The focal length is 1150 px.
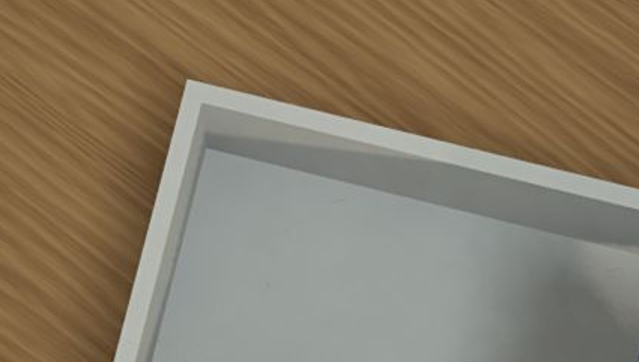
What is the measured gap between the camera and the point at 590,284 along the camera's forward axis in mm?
790

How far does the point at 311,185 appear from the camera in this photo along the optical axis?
782 millimetres

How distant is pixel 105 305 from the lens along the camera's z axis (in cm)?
76.4

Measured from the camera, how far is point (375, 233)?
0.78m

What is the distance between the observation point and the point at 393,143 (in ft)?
2.03

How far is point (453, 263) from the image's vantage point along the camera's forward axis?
0.78 m

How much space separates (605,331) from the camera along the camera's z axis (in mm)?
787
